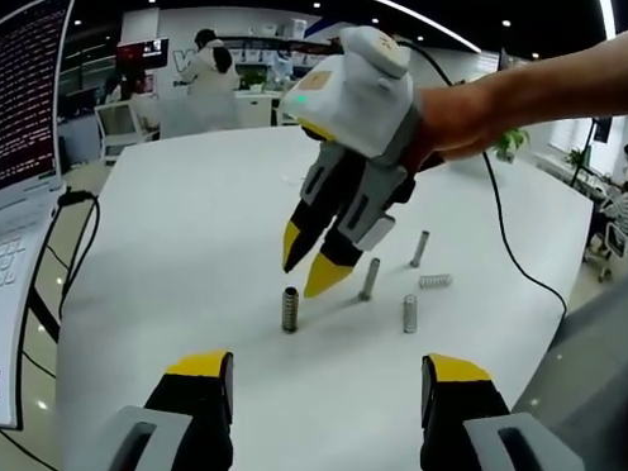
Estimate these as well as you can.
[request] what is distance of the surface at (x=269, y=262) to the camera
Report lengths in meters. A rough figure will do.
[reply] 0.4
[request] what is distance of the surface at (x=266, y=84) to the camera
Report lengths in meters. A rough figure will do.
[reply] 3.3
[request] what is distance of the surface at (x=331, y=27) to the camera
Report lengths in meters. A rough figure will do.
[reply] 4.8
[request] what is distance of the surface at (x=282, y=39) to the camera
Report lengths in meters. A rough figure will do.
[reply] 4.5
